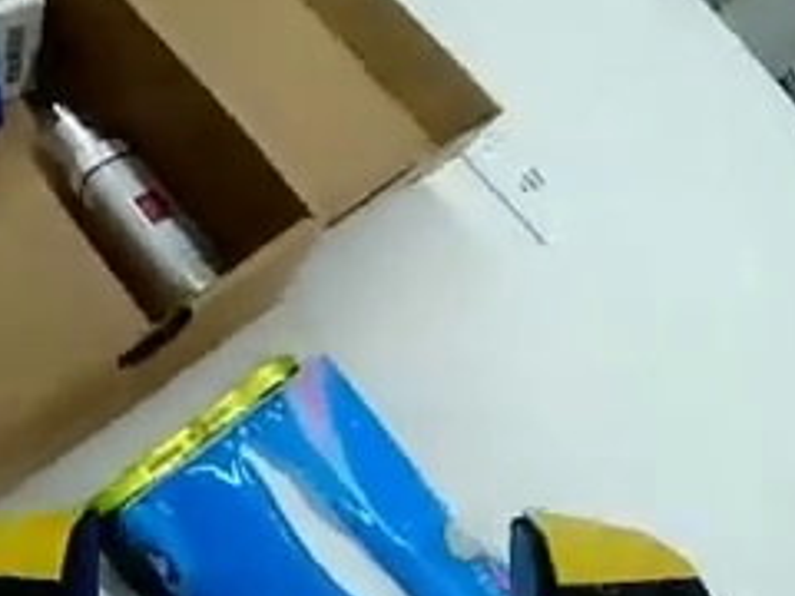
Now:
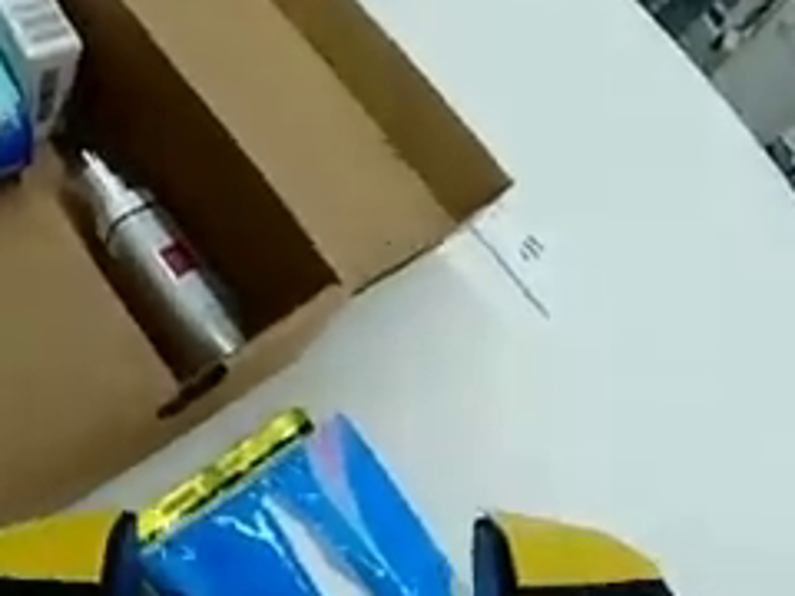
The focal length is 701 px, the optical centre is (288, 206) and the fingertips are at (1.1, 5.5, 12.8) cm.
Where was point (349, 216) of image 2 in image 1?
[325, 151]
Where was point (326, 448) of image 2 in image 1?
[309, 393]
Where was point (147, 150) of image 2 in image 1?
[118, 101]
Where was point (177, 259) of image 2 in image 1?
[152, 207]
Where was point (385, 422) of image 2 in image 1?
[369, 358]
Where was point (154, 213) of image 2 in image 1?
[126, 162]
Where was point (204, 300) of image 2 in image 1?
[179, 245]
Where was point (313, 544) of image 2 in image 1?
[295, 492]
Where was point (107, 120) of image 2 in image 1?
[77, 75]
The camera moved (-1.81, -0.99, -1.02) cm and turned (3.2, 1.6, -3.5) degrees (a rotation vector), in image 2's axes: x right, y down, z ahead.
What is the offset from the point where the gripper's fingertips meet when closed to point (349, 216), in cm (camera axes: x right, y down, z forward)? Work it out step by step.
Same point in image 1: (325, 151)
Lens distortion: small
Without the rotation = (325, 151) rotated by (-3.2, -1.6, 3.5) degrees = (307, 192)
Disparity in x = 307 - 349 = -42 px
Pixels from centre = 307 - 288 = 19 px
Depth = (focal length * move right - pixels from centre * move ahead) / disparity = (701 * (-1.81) - 19 * (-1.02)) / (-42) = (-1268.81 - (-19.38)) / (-42) = -1249.43 / (-42) = 29.7 cm
Right of the camera = (x - centre x) * depth / focal length = (349 - 288) * 29.7 / 701 = 2.6 cm
Down from the camera = (y - centre y) * depth / focal length = (216 - 206) * 29.7 / 701 = 0.4 cm
From the fingertips = (right, down, depth) - fingertips = (2.6, 0.4, 29.7) - (1.1, 5.5, 12.8) = (1.5, -5.1, 16.9) cm
Between the fingers? no
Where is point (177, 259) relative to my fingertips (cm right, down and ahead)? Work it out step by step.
Same point in image 1: (152, 207)
Lens distortion: small
Without the rotation = (152, 207) rotated by (-3.2, -1.6, 3.5) degrees = (130, 237)
Disparity in x = 130 - 177 = -47 px
Pixels from centre = 130 - 288 = -158 px
Depth = (focal length * move right - pixels from centre * move ahead) / disparity = (701 * (-1.81) - (-158) * (-1.02)) / (-47) = (-1268.81 - 161.16) / (-47) = -1429.97 / (-47) = 30.4 cm
Right of the camera = (x - centre x) * depth / focal length = (177 - 288) * 30.4 / 701 = -4.8 cm
Down from the camera = (y - centre y) * depth / focal length = (259 - 206) * 30.4 / 701 = 2.3 cm
From the fingertips = (right, down, depth) - fingertips = (-4.8, 2.3, 30.4) - (1.1, 5.5, 12.8) = (-5.9, -3.2, 17.6) cm
Between the fingers? no
